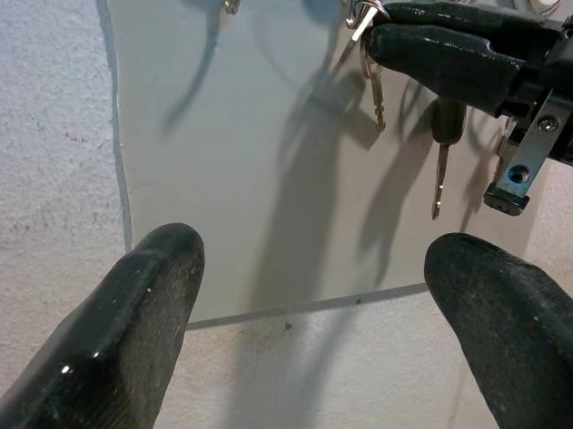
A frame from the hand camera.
[INFO] farther from camera (the spot at pixel (126, 246) vs the spot at pixel (390, 325)): spot at pixel (390, 325)
[INFO] depth at the spot at pixel (349, 167) (inches): 9
[INFO] farther from camera (the spot at pixel (23, 207) vs the spot at pixel (254, 390)): spot at pixel (254, 390)
